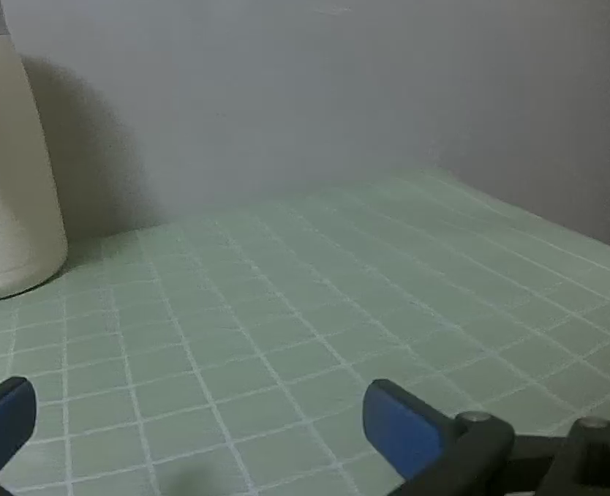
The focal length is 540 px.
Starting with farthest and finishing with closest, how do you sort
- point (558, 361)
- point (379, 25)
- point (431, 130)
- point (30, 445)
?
point (431, 130)
point (379, 25)
point (558, 361)
point (30, 445)

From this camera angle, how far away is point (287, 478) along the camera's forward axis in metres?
0.209

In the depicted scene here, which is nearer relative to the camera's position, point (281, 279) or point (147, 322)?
point (147, 322)

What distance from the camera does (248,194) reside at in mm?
581

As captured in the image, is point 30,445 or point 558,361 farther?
point 558,361

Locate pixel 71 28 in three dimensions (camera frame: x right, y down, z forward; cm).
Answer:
(-22.0, -21.9, 46.6)

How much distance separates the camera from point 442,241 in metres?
0.449

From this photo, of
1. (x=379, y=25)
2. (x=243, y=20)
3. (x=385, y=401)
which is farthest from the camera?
(x=379, y=25)

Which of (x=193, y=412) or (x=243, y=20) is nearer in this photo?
(x=193, y=412)

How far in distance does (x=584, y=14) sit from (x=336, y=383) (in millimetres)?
736

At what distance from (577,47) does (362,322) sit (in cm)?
64.0

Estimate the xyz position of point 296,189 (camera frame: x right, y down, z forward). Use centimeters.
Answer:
(-0.9, -6.5, 59.9)

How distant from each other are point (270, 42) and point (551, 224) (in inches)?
13.15

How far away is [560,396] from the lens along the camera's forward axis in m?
0.240

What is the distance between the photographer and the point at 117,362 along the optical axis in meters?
0.302

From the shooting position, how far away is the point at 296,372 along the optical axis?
284 mm

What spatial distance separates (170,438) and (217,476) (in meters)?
0.037

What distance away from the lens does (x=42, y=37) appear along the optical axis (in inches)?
17.97

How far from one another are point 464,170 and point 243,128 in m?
0.297

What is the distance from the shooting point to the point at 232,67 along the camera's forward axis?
0.537 metres

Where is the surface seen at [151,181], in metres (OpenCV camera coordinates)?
(-0.155, -0.068, 0.538)

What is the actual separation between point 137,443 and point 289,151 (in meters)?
0.407

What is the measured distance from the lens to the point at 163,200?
1.798ft
